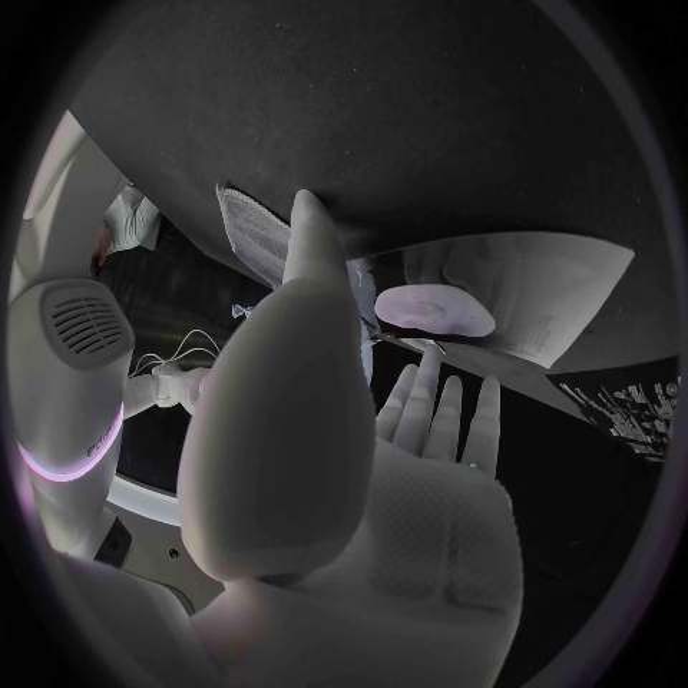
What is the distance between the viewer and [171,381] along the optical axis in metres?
0.480

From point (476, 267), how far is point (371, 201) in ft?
0.177

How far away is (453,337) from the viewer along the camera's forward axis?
0.162 metres

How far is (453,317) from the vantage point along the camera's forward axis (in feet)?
0.413

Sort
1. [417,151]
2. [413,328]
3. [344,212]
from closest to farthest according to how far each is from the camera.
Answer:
[417,151] < [344,212] < [413,328]

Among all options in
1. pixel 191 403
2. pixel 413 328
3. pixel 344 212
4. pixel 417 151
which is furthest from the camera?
pixel 191 403

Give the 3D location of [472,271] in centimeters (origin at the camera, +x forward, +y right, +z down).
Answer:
(7.6, 5.8, -2.7)

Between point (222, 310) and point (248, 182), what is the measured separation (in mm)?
1334

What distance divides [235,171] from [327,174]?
0.067 metres

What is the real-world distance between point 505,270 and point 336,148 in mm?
80

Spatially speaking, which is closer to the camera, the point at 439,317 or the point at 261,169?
the point at 261,169

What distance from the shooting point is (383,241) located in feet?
0.365

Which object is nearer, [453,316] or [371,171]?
[371,171]

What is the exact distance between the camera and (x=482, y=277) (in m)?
0.075

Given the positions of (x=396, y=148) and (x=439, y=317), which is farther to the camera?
(x=439, y=317)

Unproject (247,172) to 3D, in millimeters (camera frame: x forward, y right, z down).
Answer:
(91, -59, -83)

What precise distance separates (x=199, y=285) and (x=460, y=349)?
1.443 meters

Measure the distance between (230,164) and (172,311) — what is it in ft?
4.633

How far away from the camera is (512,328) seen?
0.097m

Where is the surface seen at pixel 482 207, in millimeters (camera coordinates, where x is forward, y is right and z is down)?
(55, 51, -41)

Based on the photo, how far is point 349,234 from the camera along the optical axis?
120 millimetres

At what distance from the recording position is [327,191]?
0.088 meters

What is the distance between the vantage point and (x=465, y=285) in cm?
8.8
